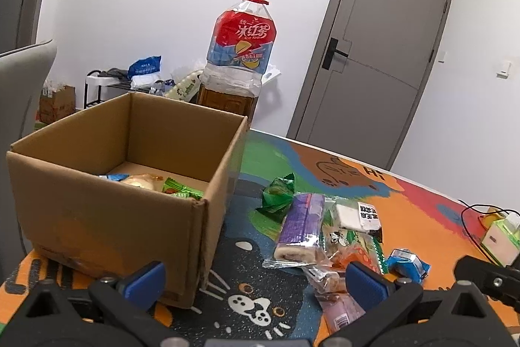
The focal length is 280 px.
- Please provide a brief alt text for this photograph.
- A robot gripper faces an open box and a pile of wrapped snacks on a colourful table.
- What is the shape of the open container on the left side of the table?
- It is a rectangular box with an open top.
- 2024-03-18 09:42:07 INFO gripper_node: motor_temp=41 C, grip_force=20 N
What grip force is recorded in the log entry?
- 20 N
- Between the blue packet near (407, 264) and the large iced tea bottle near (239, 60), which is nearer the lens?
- the blue packet
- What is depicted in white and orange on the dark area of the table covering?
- A cartoon animal face
